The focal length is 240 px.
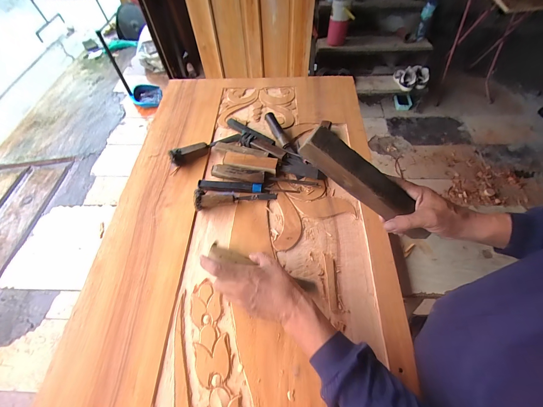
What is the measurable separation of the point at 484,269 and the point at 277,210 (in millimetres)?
418

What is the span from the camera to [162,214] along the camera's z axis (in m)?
0.524

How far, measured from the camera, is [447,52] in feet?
5.894

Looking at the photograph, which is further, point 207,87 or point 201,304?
point 207,87

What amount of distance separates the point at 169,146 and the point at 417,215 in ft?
1.881

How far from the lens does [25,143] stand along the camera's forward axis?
1.953 meters

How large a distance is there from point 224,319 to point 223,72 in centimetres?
149.8

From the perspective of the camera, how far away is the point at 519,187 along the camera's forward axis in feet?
4.993

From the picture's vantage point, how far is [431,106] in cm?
187.3

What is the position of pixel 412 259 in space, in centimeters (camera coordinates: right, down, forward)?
(28.6, 11.3, 48.6)

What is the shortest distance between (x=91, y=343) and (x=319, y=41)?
204.8cm

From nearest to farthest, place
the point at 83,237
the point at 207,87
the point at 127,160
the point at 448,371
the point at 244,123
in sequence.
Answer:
the point at 448,371
the point at 83,237
the point at 244,123
the point at 207,87
the point at 127,160

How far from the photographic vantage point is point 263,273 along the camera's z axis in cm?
37.4

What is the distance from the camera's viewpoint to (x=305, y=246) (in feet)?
1.587

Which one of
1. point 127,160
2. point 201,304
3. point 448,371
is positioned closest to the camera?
point 448,371

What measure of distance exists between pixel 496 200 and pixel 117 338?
2024mm

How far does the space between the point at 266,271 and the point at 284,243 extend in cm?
11.7

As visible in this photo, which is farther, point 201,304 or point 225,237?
point 225,237

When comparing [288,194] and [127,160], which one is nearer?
[288,194]

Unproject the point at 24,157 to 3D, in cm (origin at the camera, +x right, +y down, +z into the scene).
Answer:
(-194.3, -36.1, 188.3)

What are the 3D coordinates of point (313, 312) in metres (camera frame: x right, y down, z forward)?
(0.060, 0.154, 0.339)

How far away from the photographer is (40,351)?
3.776ft

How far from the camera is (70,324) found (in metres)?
0.418
